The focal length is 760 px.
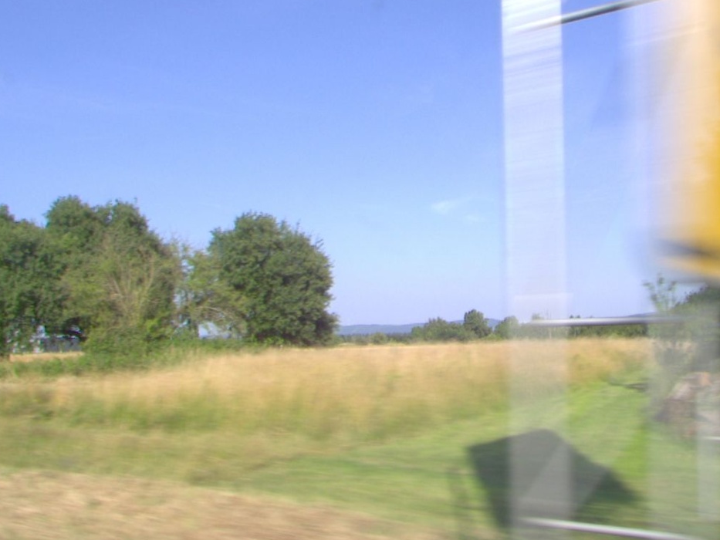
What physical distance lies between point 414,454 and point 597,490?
3112 millimetres

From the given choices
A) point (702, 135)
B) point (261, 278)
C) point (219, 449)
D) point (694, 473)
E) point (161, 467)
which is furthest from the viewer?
point (261, 278)

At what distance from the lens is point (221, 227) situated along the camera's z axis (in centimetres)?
4856

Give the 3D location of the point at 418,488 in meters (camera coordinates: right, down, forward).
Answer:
(0.68, 2.45, 8.65)

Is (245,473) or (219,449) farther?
(219,449)

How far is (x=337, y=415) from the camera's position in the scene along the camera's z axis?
12395 mm

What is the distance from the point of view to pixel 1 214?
50.0 m

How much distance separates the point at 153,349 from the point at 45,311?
7.80m

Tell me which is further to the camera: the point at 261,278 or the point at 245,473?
the point at 261,278

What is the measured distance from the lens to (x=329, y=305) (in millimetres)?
51069

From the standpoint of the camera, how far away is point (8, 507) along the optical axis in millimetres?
8265

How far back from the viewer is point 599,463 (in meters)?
10.1

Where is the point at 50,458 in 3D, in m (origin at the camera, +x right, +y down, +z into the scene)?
(-4.74, 2.83, 12.11)

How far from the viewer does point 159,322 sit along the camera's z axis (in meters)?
42.9

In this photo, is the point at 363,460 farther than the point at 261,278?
No

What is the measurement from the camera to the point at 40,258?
46.8 metres

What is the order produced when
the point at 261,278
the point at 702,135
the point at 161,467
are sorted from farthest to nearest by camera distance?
the point at 261,278 → the point at 161,467 → the point at 702,135

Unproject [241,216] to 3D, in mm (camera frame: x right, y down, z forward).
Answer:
(-7280, -3119, 49454)

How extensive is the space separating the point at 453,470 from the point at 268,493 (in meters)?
2.63

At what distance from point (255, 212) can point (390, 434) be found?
41.0 metres

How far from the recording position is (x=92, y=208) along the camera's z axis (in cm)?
5576

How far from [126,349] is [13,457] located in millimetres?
30061

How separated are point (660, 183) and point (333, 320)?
1985 inches
